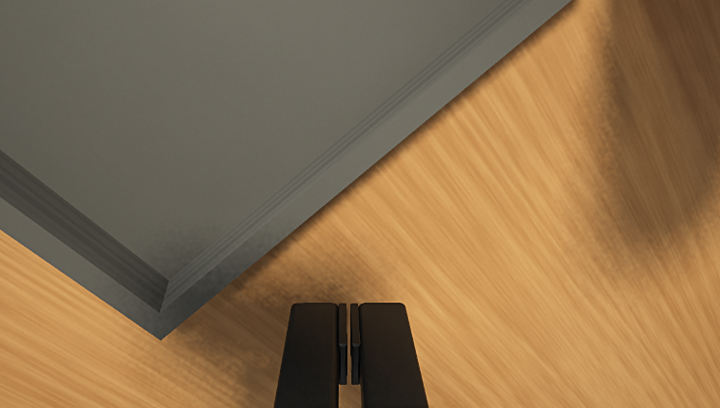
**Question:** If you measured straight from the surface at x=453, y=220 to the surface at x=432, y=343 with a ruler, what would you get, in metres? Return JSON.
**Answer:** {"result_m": 0.046}

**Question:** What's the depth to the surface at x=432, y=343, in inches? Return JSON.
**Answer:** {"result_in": 5.8}

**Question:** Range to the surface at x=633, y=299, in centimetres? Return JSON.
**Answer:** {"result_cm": 16.3}

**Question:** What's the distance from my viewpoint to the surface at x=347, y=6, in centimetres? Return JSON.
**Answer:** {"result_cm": 9.6}

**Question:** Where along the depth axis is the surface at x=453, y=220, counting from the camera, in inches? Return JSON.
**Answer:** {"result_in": 5.1}

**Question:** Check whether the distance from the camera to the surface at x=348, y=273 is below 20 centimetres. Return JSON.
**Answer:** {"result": true}

